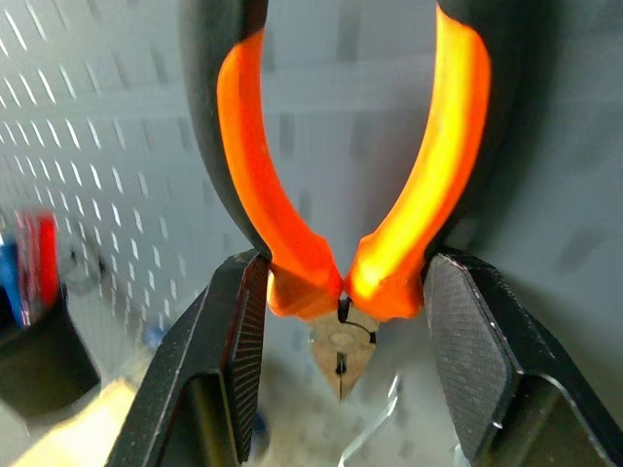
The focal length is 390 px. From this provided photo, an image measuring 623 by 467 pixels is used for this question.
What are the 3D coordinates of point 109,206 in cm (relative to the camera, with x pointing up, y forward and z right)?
(1.3, 19.4, -10.0)

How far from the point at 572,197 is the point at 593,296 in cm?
2.6

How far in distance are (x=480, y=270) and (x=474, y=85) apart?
0.035 meters

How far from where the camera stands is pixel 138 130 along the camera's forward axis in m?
0.145

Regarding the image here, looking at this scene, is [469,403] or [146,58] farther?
[146,58]

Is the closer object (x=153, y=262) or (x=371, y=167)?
(x=371, y=167)

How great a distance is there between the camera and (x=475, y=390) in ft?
0.221

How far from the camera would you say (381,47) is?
0.256 feet

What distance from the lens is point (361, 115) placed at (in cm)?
9.0

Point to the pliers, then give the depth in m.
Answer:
(308, 267), 0.088 m

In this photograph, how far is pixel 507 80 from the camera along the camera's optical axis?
0.062 metres

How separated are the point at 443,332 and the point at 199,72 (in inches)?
2.74

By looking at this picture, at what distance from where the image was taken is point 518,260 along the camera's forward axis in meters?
0.088

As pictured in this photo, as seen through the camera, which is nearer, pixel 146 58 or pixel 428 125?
pixel 428 125

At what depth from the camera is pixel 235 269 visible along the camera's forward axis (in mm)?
80

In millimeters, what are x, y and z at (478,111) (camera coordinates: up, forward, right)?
(20, 63, 29)

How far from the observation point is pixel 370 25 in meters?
0.077
